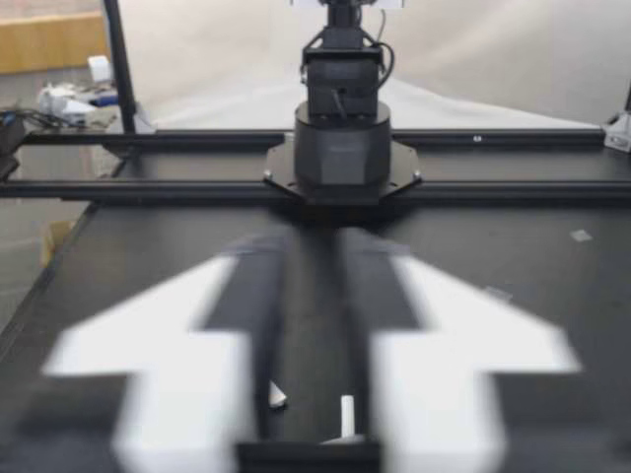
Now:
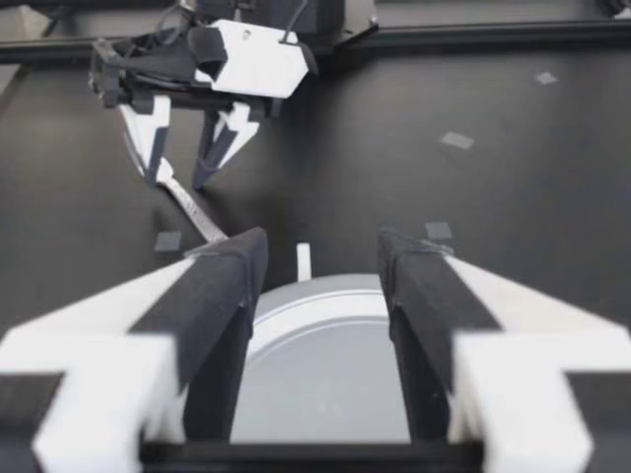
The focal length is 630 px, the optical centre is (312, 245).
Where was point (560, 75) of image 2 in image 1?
[594, 233]
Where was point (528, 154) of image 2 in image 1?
[565, 311]
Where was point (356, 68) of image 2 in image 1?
[399, 218]
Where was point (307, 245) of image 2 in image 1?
[349, 395]
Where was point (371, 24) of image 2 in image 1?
[414, 177]
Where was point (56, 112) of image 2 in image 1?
[121, 249]
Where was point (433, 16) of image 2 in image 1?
[472, 169]
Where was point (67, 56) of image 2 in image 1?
[134, 195]
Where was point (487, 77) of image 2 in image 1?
[524, 232]
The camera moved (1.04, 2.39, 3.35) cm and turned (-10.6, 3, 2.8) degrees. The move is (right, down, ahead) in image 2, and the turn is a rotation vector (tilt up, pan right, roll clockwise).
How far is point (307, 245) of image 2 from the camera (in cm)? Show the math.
In image 1: (349, 395)
Lens distortion: small
Without the rotation = (349, 395) rotated by (10.6, -3, -2.8) degrees = (320, 274)
Shift in y = 274 - 245 = 29 px
Pixels from centre = 274 - 245 = 29 px
Depth = (focal length * move down - pixels from centre * move ahead) / shift = (630 * 2.39 - 29 * 3.35) / 29 = (1505.7 - 97.15) / 29 = 1408.55 / 29 = 48.6 cm
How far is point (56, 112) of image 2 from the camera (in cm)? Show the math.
In image 1: (121, 249)
Lens distortion: small
Without the rotation = (121, 249) rotated by (10.6, -3, -2.8) degrees = (79, 141)
Shift in y = 141 - 112 = 29 px
Pixels from centre = 141 - 245 = -104 px
Depth = (focal length * move down - pixels from centre * move ahead) / shift = (630 * 2.39 - (-104) * 3.35) / 29 = (1505.7 - (-348.4)) / 29 = 1854.1 / 29 = 63.9 cm
